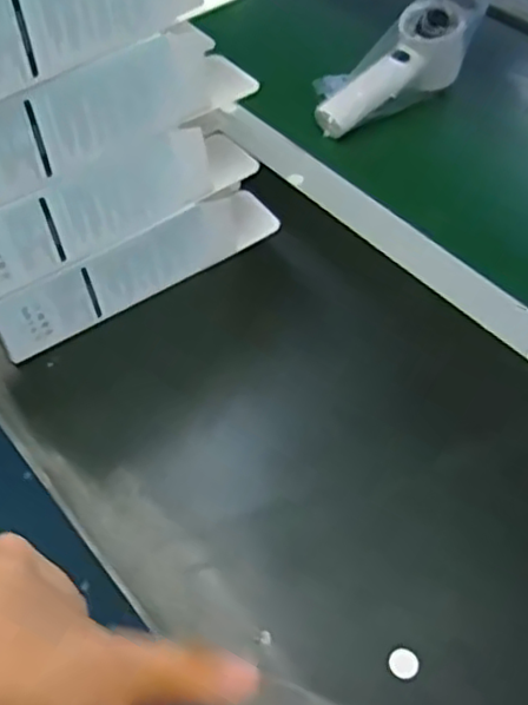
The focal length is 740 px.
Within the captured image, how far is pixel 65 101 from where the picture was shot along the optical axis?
0.434m

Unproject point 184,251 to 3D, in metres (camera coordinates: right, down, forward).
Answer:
(-0.060, -0.074, 0.553)

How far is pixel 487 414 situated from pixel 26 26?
352 mm

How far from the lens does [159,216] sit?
1.710ft

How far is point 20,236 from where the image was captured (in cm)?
46.0

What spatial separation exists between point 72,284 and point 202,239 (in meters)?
0.107

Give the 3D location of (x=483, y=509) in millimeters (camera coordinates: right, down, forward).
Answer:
(132, 95, 442)

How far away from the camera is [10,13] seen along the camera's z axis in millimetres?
383

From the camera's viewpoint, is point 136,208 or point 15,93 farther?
point 136,208

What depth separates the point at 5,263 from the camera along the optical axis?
1.520 feet

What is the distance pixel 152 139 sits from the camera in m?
0.490

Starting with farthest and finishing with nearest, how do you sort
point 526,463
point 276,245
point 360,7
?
1. point 360,7
2. point 276,245
3. point 526,463

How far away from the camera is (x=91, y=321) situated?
0.534m

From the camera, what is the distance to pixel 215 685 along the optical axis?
0.185 m

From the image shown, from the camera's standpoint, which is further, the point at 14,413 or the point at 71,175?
the point at 14,413

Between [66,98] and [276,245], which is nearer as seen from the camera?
[66,98]

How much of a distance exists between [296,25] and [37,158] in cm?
80.4

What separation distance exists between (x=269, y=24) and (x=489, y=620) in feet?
3.186

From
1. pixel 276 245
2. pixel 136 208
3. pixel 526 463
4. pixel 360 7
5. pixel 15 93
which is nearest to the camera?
pixel 15 93

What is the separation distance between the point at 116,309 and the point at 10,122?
16.1cm

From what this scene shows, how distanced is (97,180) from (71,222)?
3.1cm

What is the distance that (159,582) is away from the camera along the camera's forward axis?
42.2 cm

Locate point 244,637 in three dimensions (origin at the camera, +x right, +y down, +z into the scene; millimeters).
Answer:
(-11, 159, 400)
